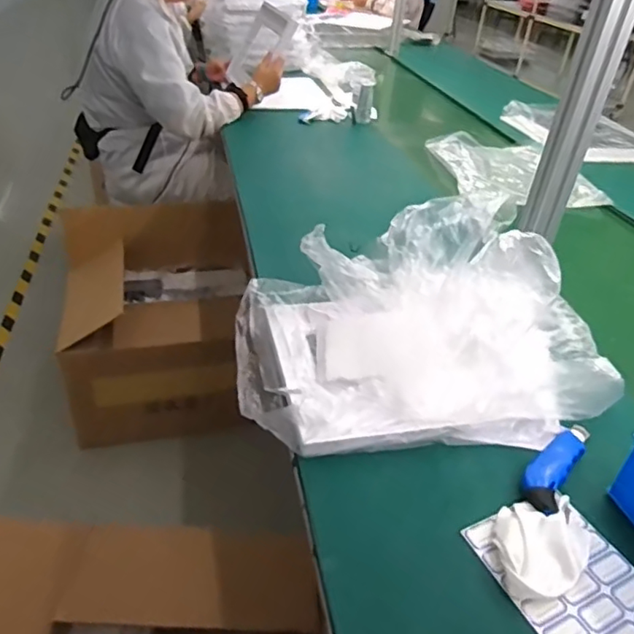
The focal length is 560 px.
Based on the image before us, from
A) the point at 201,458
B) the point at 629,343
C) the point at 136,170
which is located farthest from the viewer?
the point at 136,170

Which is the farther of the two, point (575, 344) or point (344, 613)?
point (575, 344)

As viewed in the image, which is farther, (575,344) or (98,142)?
(98,142)

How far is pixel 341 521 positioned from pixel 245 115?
1.283 metres

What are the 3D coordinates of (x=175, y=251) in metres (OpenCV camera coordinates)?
(-0.433, -0.202, 1.685)

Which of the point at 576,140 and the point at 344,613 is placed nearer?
the point at 344,613

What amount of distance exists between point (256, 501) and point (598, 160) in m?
1.260

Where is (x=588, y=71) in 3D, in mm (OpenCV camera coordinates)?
(341, -309, 697)

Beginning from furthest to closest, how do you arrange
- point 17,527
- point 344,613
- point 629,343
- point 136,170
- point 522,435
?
point 136,170
point 629,343
point 17,527
point 522,435
point 344,613

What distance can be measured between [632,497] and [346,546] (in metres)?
0.295

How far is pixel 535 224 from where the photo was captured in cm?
80.8

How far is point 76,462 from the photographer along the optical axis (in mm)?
1493

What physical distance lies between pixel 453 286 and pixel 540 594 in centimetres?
37.4

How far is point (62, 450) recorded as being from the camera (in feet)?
4.828

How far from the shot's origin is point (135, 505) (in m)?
1.532

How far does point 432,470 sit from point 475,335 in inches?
6.42

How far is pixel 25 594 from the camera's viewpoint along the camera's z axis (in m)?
0.860

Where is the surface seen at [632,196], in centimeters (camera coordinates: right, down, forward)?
(69.3, -26.6, 123.5)

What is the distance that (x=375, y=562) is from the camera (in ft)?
1.765

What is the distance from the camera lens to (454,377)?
666mm

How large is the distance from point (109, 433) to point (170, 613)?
73.0 centimetres

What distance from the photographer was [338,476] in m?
0.607

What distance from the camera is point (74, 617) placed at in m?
0.827
